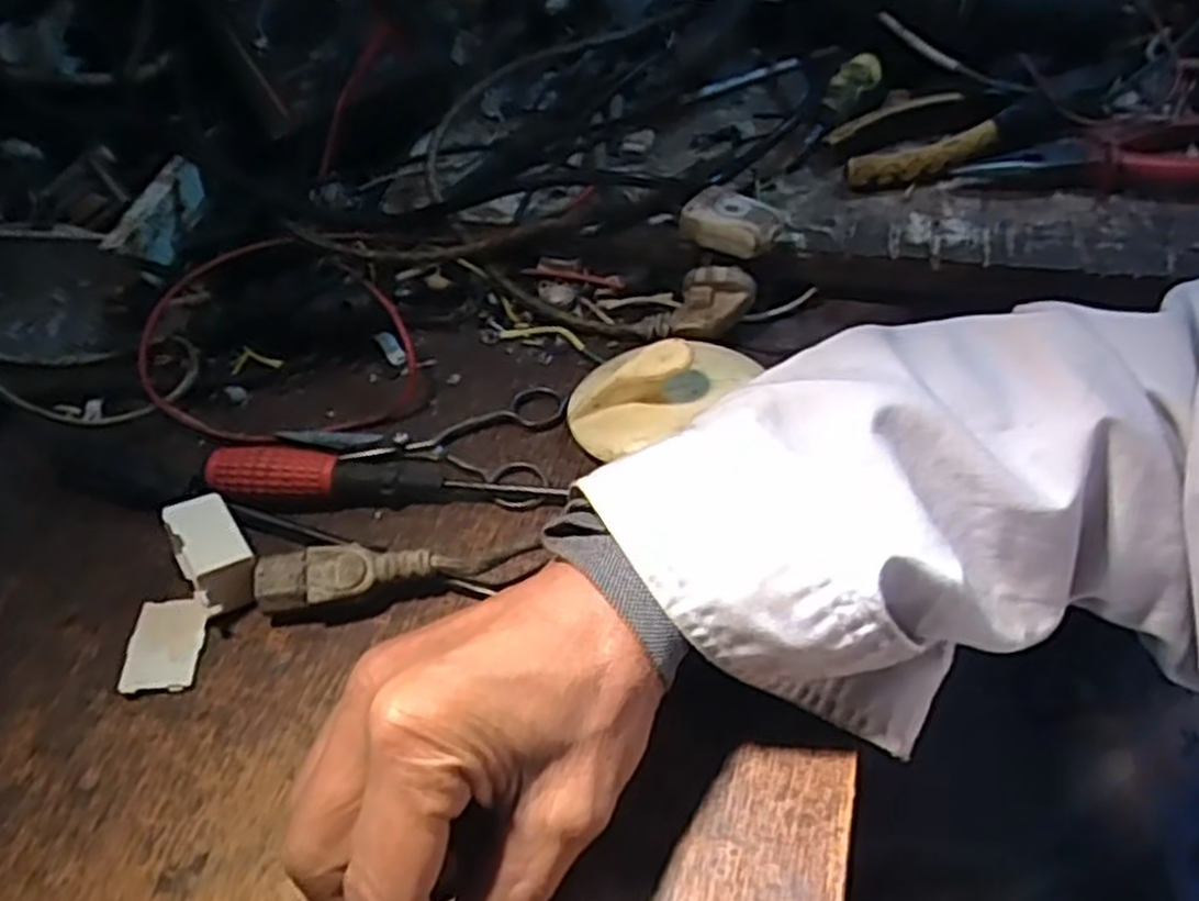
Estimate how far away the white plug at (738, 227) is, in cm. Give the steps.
Edges: (682, 207), (773, 242)
True size ≈ 4.7 cm
Size in the image = √((773 - 682)² + (242 - 207)²) = 97 px
Focal length ≈ 880 px
Depth = focal length × true size / size in the image = 880 × 4.7 / 97 = 42.6 cm
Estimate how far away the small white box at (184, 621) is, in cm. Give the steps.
Edges: (218, 494), (167, 691)
True size ≈ 7.8 cm
Size in the image = √((218 - 167)² + (691 - 494)²) = 203 px
Depth = focal length × true size / size in the image = 880 × 7.8 / 203 = 33.8 cm
